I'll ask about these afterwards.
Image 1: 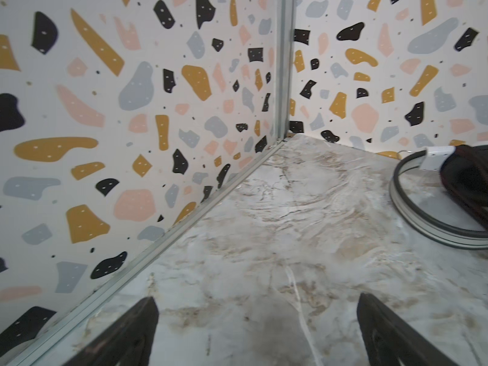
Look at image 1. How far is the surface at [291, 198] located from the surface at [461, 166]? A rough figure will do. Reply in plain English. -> It comes to 25 cm.
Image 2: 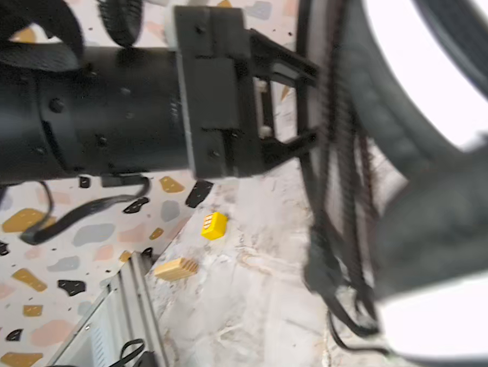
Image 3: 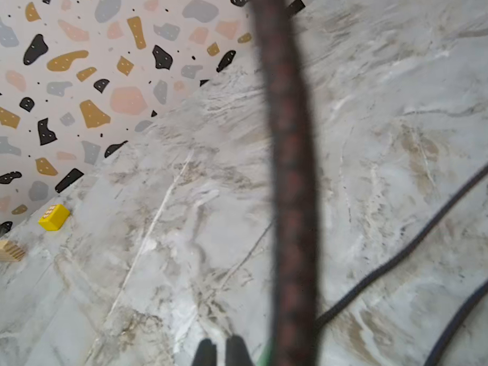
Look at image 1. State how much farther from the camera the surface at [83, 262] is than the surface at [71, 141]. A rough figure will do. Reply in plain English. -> By about 4 cm.
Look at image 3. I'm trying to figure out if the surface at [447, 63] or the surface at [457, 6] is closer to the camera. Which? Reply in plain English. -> The surface at [447, 63] is the nearer one.
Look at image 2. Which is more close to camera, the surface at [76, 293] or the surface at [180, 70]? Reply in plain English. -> I'd say the surface at [180, 70].
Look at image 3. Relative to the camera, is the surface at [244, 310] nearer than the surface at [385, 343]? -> no
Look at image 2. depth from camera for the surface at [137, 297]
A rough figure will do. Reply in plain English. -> Estimated at 63 cm.
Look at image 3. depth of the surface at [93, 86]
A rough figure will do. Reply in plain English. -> Around 58 cm.
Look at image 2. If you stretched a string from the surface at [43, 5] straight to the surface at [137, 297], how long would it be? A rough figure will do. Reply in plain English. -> Best guess: 54 cm.
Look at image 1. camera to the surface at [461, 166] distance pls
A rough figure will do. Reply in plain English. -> It's about 28 cm away.
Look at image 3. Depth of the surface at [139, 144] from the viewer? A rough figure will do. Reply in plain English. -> Somewhere near 54 cm.
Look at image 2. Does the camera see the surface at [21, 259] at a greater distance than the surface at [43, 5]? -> yes
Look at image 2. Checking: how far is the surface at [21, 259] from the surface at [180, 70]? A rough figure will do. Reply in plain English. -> Just about 61 cm.
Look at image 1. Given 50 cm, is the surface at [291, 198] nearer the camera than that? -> yes
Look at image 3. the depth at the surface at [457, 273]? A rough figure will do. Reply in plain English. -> The surface at [457, 273] sits about 22 cm away.
